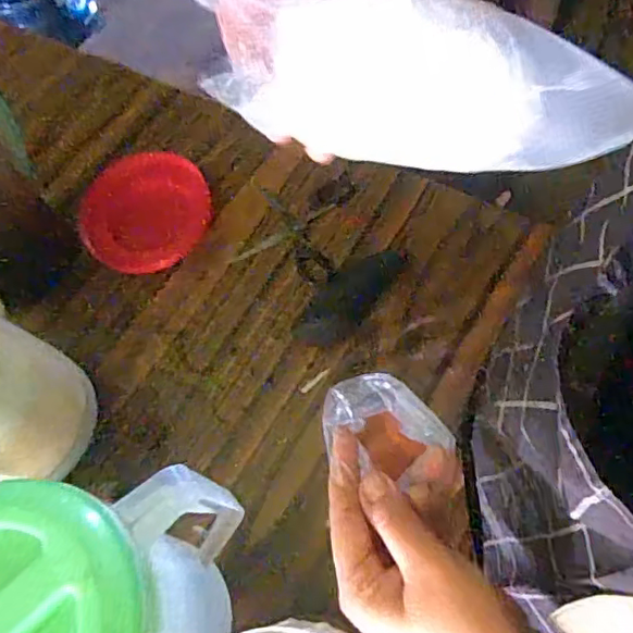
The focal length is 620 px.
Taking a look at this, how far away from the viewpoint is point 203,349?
0.656 metres

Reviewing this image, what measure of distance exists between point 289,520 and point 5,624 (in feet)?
0.961

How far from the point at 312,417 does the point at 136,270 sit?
0.248 m

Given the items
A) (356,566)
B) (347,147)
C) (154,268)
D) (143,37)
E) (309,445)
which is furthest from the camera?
(143,37)

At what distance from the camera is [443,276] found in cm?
62.9

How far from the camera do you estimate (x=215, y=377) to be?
2.118 ft

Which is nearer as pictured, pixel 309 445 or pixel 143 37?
pixel 309 445

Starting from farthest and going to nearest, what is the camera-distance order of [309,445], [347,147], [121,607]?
[309,445] > [121,607] > [347,147]

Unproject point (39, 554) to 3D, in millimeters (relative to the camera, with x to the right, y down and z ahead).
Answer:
(-139, 119, 340)

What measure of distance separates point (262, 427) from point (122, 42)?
1.723 m

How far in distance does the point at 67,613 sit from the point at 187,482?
0.287 feet

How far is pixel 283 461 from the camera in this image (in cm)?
60.2

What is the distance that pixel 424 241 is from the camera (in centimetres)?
64.0

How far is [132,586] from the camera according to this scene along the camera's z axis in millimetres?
340

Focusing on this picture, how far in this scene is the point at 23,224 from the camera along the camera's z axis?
67.1cm

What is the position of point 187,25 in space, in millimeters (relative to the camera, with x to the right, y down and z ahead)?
(-444, -1005, 2070)

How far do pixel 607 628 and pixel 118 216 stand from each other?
60.0 centimetres

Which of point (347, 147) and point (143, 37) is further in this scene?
point (143, 37)

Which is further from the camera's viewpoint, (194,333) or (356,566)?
(194,333)

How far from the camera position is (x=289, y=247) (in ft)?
2.186

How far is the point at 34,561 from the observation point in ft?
1.111

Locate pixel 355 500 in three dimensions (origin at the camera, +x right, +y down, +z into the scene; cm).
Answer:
(2.0, 8.9, 31.4)

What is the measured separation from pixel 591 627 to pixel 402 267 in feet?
1.376
